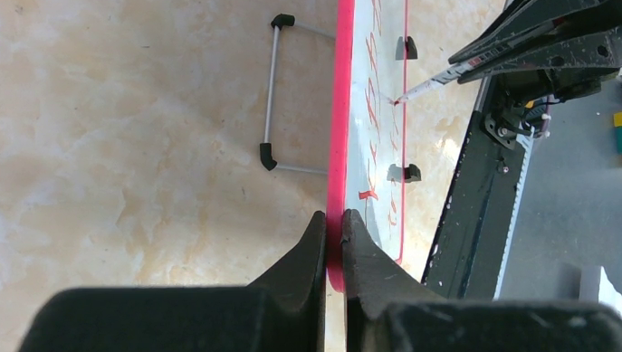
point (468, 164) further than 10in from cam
Yes.
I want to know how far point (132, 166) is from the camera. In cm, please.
Roughly 31.2cm.
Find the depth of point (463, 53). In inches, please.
It's about 11.1in away.
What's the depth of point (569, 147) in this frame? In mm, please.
That's 638mm.
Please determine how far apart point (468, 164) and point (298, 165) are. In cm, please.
25.1cm
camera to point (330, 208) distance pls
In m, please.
0.139m from the camera.
